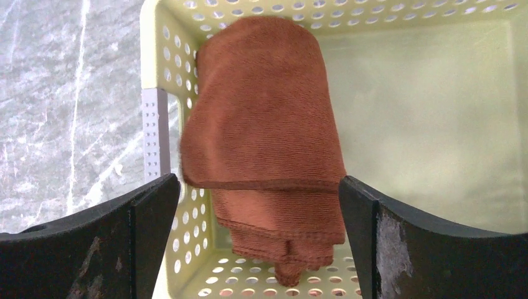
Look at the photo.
1. If the two vertical halves of the frame changed places, would the part of the pale green basket at pixel x=426, y=57 be found to the right of the centre line?
A. no
B. yes
A.
2. If you covered the half of the photo that doesn't show the part of the pale green basket at pixel x=426, y=57, which half would stay visible, left or right?
A. left
B. right
B.
